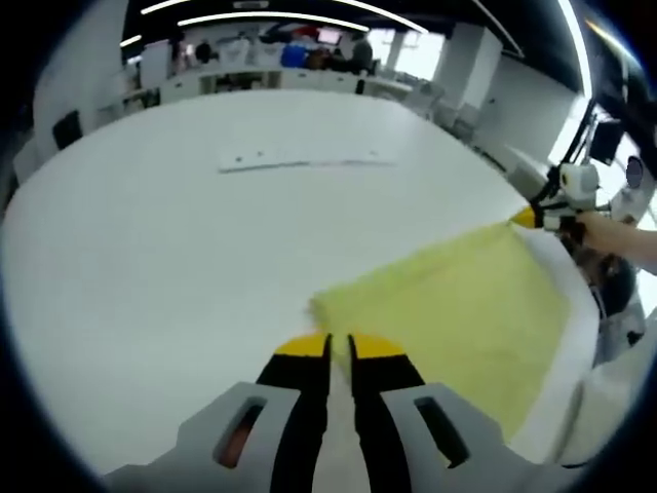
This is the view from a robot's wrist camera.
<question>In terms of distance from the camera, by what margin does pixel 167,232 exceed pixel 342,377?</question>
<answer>by 0.047 m</answer>
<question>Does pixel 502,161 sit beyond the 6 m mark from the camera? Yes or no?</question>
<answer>no</answer>
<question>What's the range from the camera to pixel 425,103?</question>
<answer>Pixel 425,103 sits about 1.822 m away.</answer>
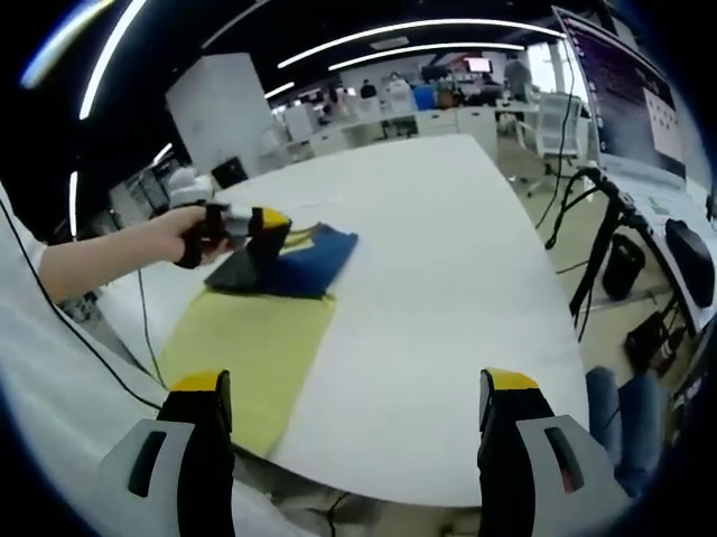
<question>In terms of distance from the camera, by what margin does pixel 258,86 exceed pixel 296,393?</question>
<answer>by 2.432 m</answer>
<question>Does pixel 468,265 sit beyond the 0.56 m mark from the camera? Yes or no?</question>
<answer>no</answer>
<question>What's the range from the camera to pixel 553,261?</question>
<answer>Pixel 553,261 sits about 1.131 m away.</answer>
